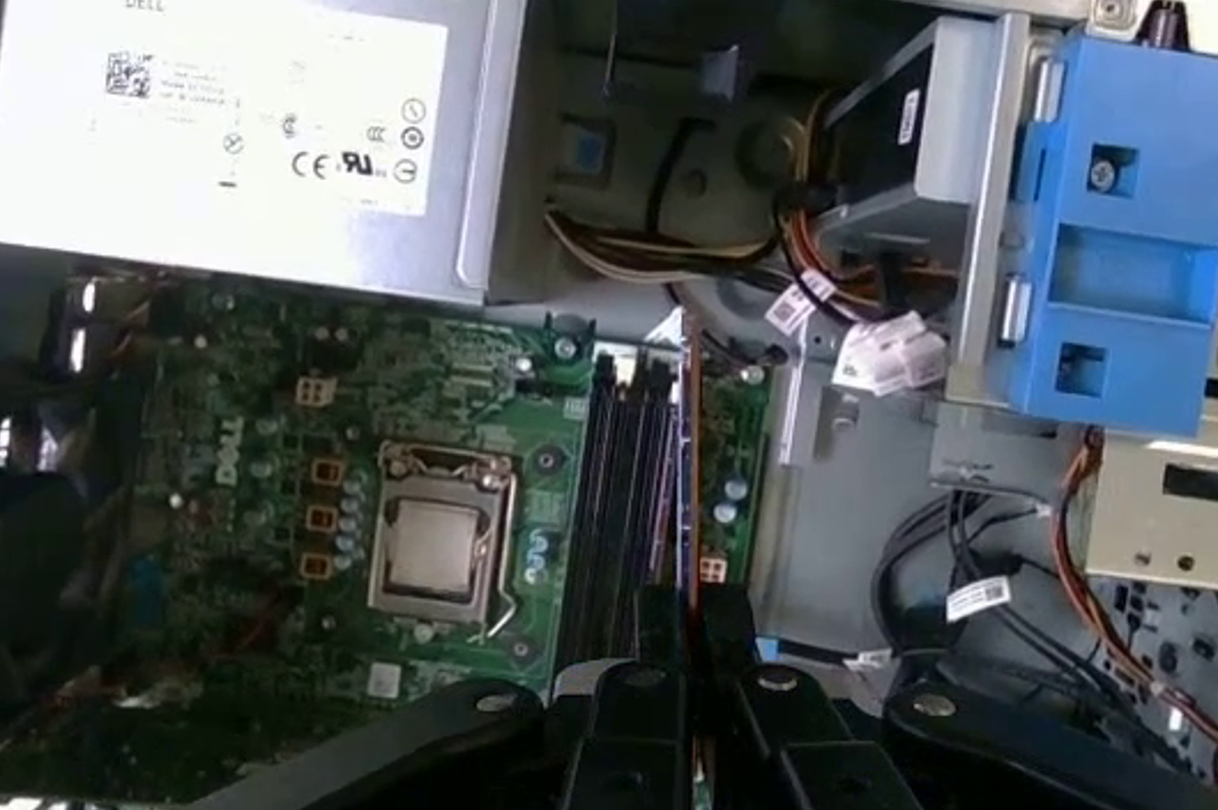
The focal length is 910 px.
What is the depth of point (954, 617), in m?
0.33
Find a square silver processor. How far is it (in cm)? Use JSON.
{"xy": [445, 502], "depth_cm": 34.6}
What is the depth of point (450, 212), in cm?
20.4
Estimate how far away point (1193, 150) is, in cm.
19.4
